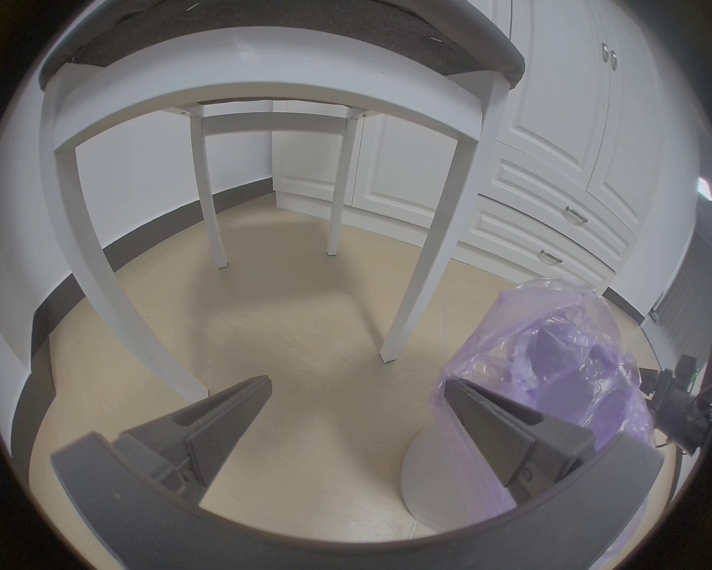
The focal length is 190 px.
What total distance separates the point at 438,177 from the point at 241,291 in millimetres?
675

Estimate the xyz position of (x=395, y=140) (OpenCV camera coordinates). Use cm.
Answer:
(13.1, -47.3, 52.9)

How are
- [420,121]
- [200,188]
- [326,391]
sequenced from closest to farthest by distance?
[420,121] < [326,391] < [200,188]

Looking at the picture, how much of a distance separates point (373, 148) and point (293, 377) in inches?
27.52

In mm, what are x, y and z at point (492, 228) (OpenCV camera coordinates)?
(481, -202, 574)

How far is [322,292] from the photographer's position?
45.9 cm

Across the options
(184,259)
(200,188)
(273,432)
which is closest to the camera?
(273,432)

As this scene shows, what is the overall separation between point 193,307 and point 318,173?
0.633m

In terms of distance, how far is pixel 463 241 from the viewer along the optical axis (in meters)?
0.649

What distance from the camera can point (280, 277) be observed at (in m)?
0.481

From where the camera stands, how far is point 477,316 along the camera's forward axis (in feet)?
1.553

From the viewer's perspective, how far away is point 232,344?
0.316m

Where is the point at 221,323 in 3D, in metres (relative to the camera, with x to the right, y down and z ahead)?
(-0.277, 0.077, 0.345)

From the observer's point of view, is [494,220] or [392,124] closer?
[392,124]

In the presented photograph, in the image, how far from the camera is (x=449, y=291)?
541mm

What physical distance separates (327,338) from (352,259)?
11.76 inches

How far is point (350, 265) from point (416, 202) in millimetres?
334

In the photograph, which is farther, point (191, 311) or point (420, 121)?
point (191, 311)

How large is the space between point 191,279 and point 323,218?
56.2cm

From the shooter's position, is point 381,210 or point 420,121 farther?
point 381,210

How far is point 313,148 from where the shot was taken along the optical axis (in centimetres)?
63.2

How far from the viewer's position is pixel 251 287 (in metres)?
0.435

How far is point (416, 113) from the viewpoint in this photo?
3.76 inches
